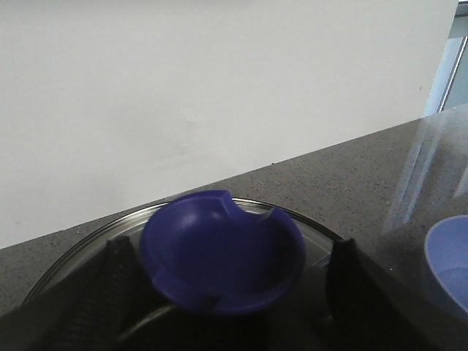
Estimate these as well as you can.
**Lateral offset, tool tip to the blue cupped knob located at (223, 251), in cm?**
left: 0.4 centimeters

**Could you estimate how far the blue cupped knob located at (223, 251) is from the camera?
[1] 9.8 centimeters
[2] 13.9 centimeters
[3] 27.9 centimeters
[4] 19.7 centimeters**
2

